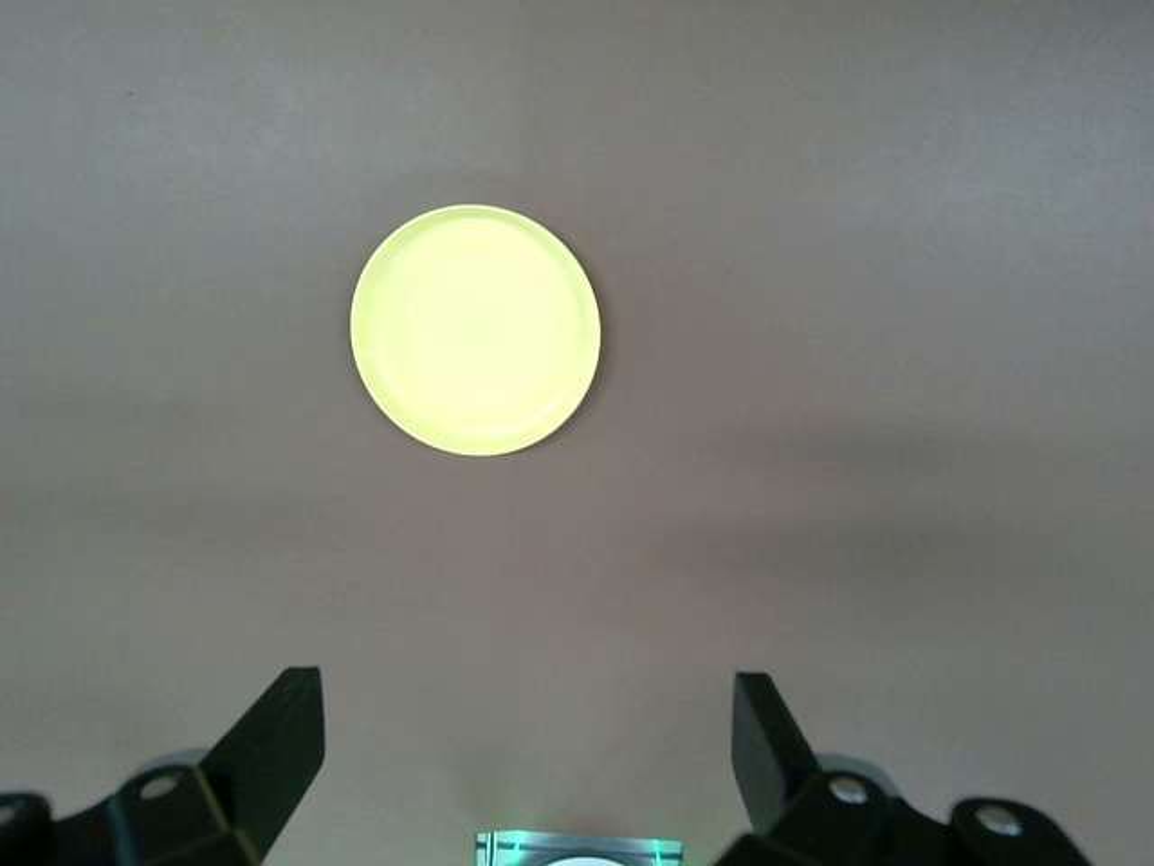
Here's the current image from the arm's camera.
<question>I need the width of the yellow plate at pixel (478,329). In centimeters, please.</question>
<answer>18.9 cm.</answer>
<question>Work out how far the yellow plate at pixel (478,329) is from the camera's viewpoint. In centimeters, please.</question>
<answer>53.1 cm.</answer>
